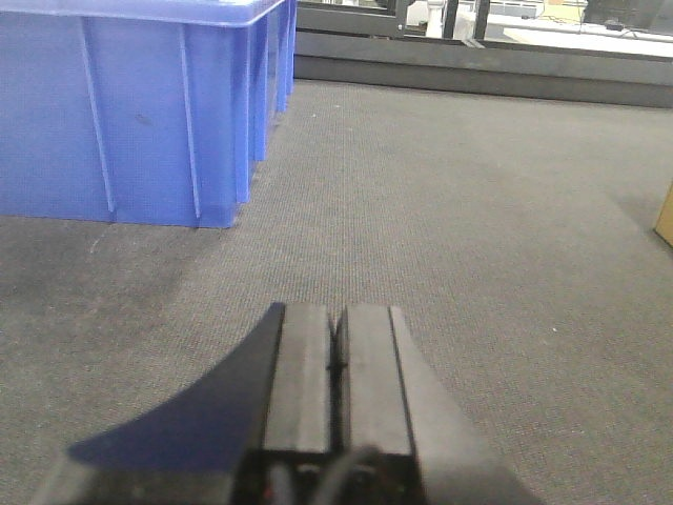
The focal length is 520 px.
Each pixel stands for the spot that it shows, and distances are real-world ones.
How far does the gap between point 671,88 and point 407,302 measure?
0.981 meters

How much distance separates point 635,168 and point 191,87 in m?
0.577

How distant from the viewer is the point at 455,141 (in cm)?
70.8

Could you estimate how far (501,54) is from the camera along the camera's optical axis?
1.013 meters

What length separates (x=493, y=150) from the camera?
0.685m

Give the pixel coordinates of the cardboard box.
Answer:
(665,214)

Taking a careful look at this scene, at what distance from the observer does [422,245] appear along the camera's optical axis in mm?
420

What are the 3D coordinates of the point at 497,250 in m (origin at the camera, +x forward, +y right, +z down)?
(0.419, 0.140, 0.017)

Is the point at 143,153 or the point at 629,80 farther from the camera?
the point at 629,80

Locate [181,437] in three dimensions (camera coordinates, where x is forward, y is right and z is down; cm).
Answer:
(6.6, -1.8, 2.6)

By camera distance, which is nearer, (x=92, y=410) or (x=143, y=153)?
(x=92, y=410)

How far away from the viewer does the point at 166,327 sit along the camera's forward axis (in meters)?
0.302

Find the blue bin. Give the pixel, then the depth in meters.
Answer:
(138,105), 0.371 meters

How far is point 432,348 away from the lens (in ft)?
0.938

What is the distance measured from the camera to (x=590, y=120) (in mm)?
889

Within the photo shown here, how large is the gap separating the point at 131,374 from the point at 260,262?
0.132m

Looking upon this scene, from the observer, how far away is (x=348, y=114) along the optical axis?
79.5 centimetres

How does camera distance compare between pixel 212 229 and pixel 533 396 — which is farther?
pixel 212 229

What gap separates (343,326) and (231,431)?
0.118ft
